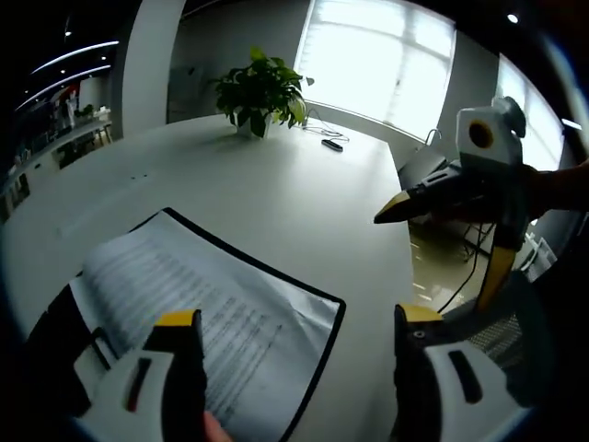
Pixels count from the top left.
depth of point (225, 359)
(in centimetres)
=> I'd estimate 12.7 cm.
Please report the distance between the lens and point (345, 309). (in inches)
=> Its depth is about 8.1 in.
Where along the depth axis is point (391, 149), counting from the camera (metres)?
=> 1.913 m.
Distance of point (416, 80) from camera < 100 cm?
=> No
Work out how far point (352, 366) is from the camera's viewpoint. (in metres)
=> About 0.150 m from the camera.
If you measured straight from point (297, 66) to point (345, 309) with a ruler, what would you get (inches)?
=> The distance is about 99.8 in.
